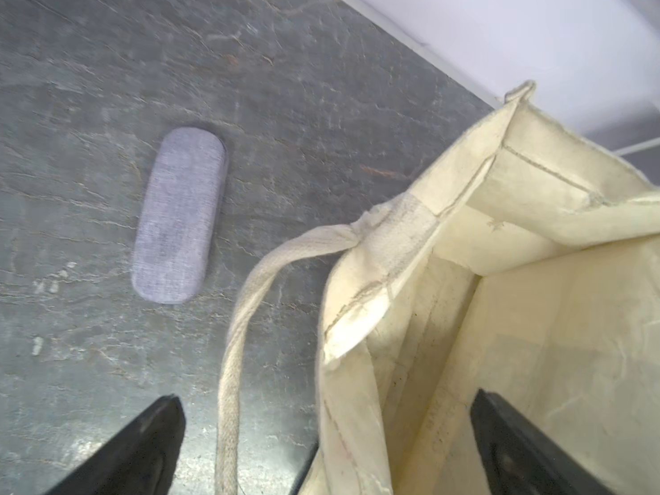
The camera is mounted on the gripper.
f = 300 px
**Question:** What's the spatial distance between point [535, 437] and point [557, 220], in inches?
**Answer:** 6.7 inches.

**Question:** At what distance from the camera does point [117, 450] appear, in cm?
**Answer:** 6.9 centimeters.

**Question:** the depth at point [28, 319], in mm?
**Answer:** 251 millimeters.

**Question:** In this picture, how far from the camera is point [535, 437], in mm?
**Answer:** 77 millimeters.

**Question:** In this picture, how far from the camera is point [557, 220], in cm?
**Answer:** 20.3 centimeters.

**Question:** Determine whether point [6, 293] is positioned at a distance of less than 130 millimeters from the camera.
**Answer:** No.

